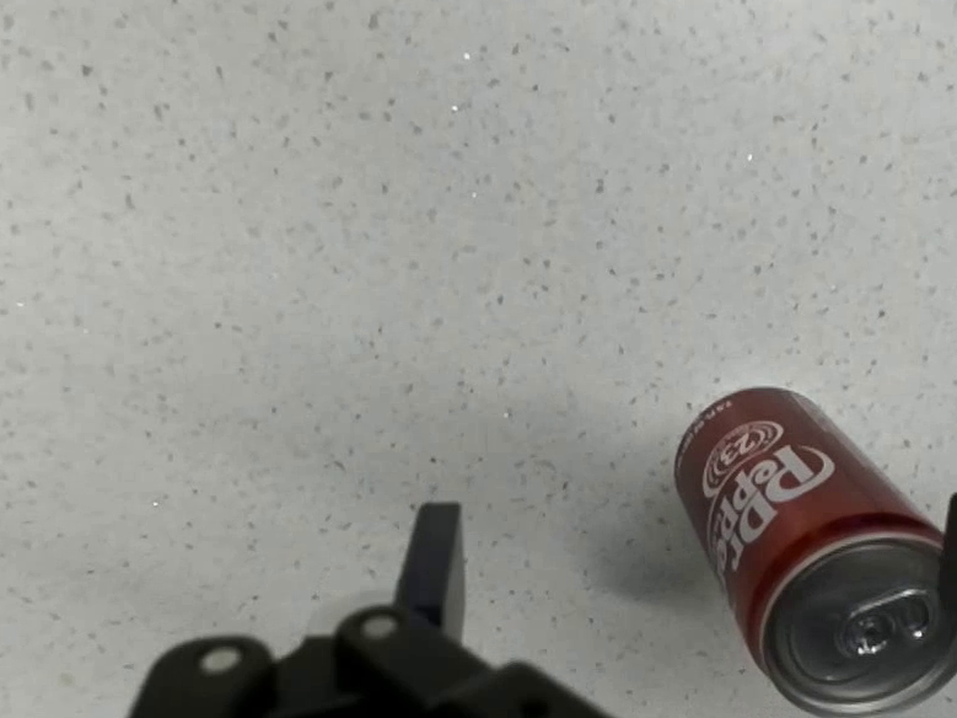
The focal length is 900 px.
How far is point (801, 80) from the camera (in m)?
0.268
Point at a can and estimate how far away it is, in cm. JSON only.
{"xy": [818, 539], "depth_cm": 21.3}
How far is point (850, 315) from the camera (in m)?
0.297
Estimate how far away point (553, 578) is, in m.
0.329
